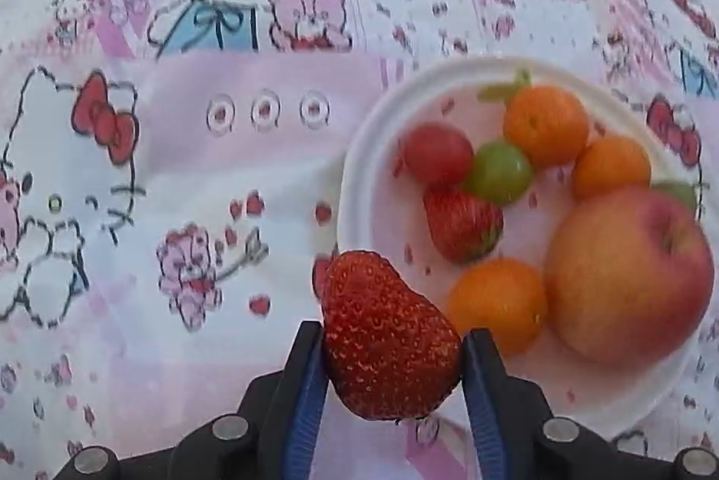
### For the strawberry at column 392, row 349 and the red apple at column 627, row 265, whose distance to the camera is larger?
The red apple is the more distant one.

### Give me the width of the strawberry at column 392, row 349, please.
roughly 3 centimetres

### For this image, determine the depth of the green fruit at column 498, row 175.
The depth is 21 centimetres.

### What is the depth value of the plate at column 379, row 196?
Depth: 21 centimetres.

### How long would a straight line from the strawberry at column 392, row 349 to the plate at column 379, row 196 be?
Estimated: 11 centimetres.

